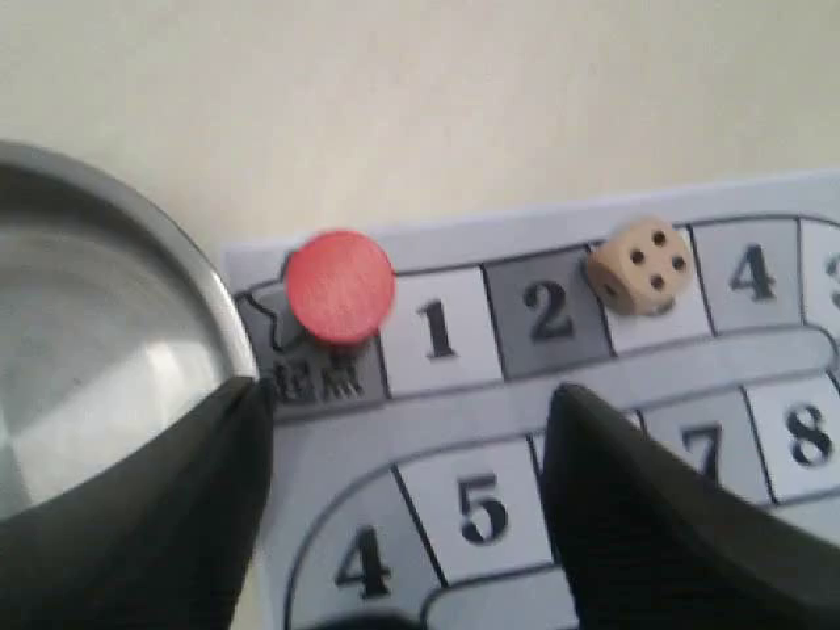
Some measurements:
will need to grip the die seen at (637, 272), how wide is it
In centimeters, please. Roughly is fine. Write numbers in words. Four centimetres.
